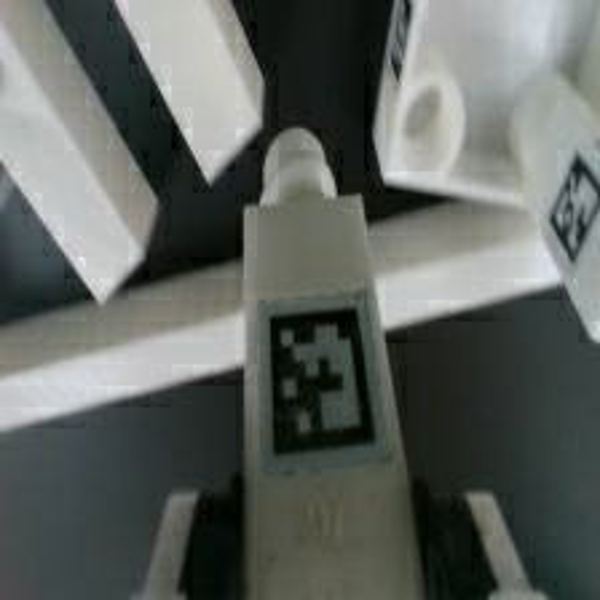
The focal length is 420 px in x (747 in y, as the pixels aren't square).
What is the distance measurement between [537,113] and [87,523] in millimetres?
333

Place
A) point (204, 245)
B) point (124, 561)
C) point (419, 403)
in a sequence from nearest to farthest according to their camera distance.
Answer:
point (204, 245) → point (419, 403) → point (124, 561)

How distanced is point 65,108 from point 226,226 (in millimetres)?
84

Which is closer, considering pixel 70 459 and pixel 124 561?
pixel 70 459

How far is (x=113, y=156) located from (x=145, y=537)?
187 millimetres

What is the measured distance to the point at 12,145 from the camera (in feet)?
0.610

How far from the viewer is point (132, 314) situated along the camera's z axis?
24.1 centimetres

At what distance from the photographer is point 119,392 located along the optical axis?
241mm

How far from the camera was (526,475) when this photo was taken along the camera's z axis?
1.056ft

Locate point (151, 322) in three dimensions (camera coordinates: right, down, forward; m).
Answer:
(-0.085, 0.009, 0.235)

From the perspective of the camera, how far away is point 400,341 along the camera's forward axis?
27.3 centimetres

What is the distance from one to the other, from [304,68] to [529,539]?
0.952 ft

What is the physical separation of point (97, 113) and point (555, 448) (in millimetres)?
325

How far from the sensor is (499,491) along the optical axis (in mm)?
327

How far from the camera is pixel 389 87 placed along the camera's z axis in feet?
0.669

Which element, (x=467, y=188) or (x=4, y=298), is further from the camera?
(x=4, y=298)

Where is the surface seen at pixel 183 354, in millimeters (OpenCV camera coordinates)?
(-66, 18, 232)

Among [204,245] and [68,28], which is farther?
[204,245]

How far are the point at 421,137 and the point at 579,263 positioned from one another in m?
0.078

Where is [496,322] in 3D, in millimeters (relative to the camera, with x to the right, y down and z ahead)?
(123, 10, 271)

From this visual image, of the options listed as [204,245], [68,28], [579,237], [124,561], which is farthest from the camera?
[124,561]

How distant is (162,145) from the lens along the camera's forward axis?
222 mm

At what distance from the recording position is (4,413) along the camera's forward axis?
245 millimetres
